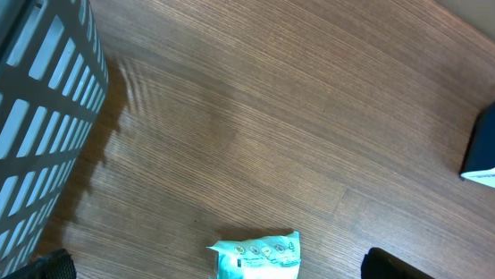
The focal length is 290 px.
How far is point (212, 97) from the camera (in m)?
0.34
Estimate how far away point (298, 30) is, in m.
0.36
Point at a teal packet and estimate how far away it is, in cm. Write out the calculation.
Position in the image: (256, 265)
Edges: (216, 269), (300, 264)
Size in the image = √((300 − 216)² + (269 − 264)²) = 84 px
Real size ≈ 9.8 cm
Distance = focal length × real size ÷ size in the image = 290 × 9.8 ÷ 84 = 33.8 cm
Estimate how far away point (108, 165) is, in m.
0.33
